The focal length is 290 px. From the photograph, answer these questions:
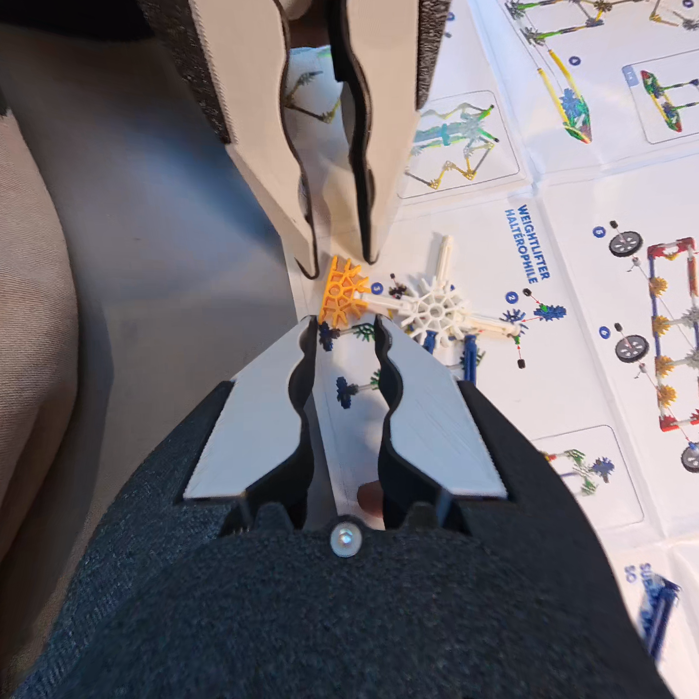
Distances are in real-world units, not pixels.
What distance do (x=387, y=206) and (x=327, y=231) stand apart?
4.2cm

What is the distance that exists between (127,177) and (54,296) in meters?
0.081

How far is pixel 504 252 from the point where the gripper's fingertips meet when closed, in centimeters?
9.3

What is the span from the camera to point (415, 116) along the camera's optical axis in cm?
11.2

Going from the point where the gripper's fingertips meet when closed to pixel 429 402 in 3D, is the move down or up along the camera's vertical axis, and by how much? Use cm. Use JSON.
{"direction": "down", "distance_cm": 3.0}

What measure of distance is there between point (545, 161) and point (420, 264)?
94 mm

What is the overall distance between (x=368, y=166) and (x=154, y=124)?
0.147 metres

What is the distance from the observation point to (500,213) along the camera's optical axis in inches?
6.43

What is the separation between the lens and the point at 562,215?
161mm

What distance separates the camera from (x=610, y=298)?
0.507ft

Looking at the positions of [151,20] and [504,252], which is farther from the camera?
[504,252]

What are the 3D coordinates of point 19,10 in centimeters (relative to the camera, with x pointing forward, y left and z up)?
(17.5, 19.7, 20.2)

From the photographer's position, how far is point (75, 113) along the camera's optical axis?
174 millimetres

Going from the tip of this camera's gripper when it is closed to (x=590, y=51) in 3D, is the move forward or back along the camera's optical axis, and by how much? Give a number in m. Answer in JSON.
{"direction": "forward", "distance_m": 0.022}

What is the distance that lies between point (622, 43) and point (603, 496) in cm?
25.9

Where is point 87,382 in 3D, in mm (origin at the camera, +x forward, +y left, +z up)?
(152, 136, -17)

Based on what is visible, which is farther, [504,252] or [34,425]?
[504,252]

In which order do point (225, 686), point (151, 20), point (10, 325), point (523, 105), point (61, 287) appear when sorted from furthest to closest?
point (523, 105)
point (61, 287)
point (10, 325)
point (151, 20)
point (225, 686)

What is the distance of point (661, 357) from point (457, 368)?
0.104 metres

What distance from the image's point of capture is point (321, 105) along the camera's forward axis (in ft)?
0.568

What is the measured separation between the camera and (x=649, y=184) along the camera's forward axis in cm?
16.3

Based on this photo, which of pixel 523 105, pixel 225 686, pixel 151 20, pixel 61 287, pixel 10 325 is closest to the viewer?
pixel 225 686

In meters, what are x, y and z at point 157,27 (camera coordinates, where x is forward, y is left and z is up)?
(0.082, 0.054, 0.090)

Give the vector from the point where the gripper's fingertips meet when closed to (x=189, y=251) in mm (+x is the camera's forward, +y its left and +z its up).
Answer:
(9, 88, 40)

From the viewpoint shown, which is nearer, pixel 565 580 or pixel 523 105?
pixel 565 580

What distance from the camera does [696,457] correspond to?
14.2cm

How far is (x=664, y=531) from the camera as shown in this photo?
0.138 metres
